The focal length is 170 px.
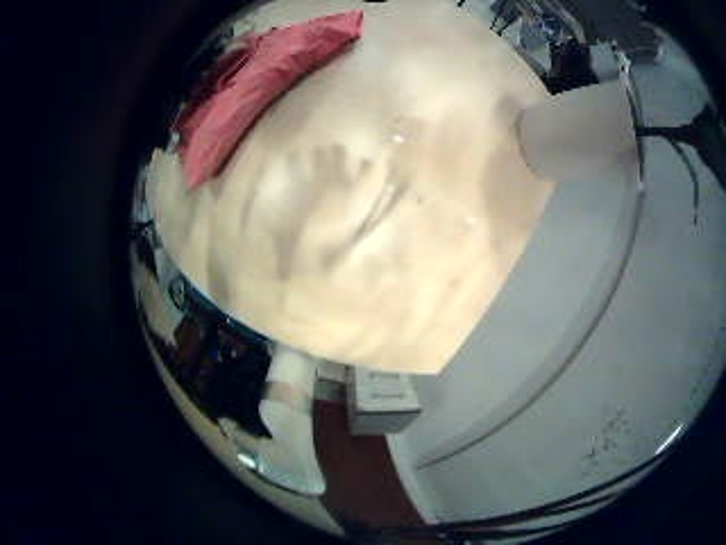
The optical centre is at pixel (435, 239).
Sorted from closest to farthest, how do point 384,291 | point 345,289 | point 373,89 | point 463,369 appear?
point 373,89, point 345,289, point 384,291, point 463,369

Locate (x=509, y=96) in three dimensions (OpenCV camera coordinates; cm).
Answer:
(14.3, -27.9, 25.1)

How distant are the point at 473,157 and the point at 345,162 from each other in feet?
0.636

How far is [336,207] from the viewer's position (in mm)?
209

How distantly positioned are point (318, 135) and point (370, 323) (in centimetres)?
30.7

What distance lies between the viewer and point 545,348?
544mm

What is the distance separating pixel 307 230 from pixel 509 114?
0.395 meters

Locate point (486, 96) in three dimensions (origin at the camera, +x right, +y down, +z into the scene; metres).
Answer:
(0.090, -0.254, 0.237)

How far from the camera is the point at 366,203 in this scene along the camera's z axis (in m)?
0.223

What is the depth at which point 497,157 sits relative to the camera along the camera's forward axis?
0.277 m

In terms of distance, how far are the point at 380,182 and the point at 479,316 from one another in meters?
0.348

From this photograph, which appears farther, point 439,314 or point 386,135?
point 439,314

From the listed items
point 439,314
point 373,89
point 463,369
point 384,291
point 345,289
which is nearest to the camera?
point 373,89

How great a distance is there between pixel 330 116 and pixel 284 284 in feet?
0.832

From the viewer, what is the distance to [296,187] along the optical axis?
0.593ft

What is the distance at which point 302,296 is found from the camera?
0.715 feet

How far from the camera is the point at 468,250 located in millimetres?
306

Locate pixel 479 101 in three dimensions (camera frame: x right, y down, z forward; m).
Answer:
(0.076, -0.239, 0.235)

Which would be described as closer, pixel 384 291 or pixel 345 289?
pixel 345 289

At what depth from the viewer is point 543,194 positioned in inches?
13.54

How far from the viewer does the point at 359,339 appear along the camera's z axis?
0.274 m

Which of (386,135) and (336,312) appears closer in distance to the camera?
(386,135)

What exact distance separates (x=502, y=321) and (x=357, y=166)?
86.6 centimetres
